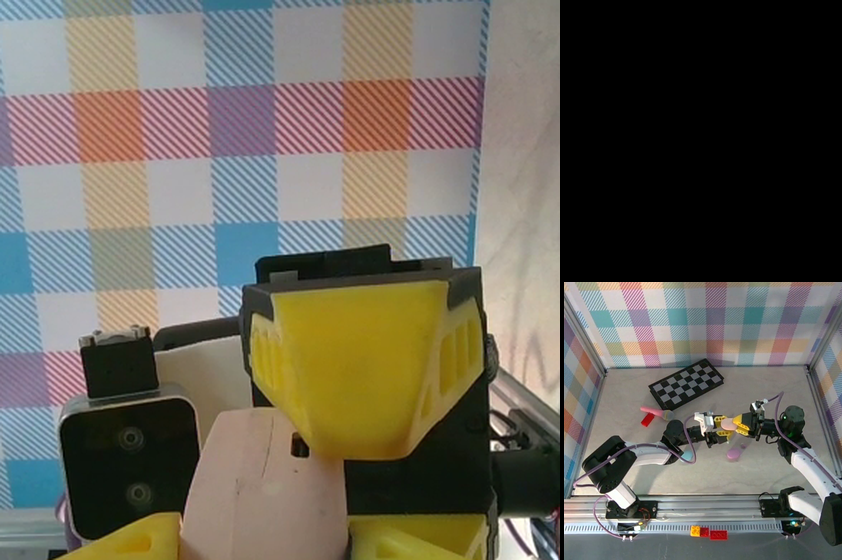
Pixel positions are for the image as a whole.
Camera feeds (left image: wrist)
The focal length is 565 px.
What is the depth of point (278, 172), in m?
0.750
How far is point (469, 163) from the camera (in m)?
0.747
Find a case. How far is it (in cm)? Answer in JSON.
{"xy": [263, 508], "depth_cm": 8.6}
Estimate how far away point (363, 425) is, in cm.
9.2
